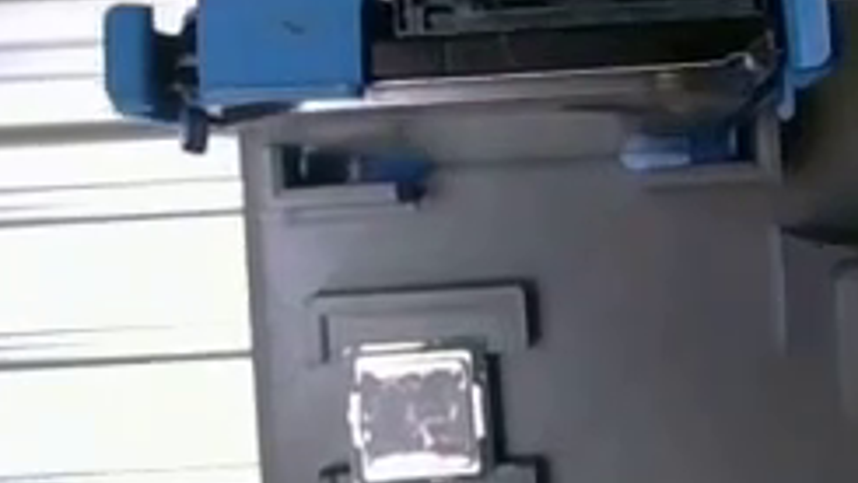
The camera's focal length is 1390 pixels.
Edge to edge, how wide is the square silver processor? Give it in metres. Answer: 0.035
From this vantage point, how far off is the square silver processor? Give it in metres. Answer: 0.358
